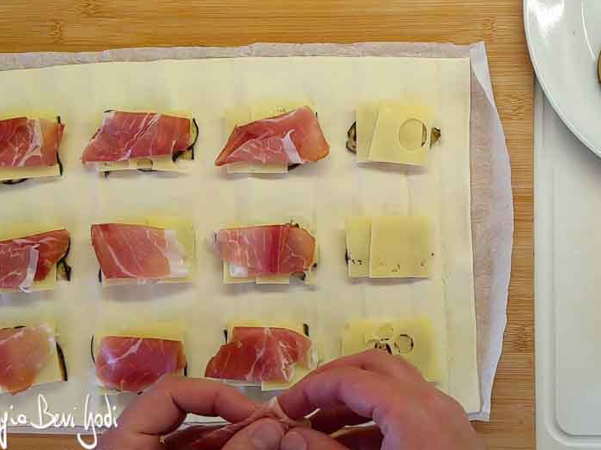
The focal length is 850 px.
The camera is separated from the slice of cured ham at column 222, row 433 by 47 cm.
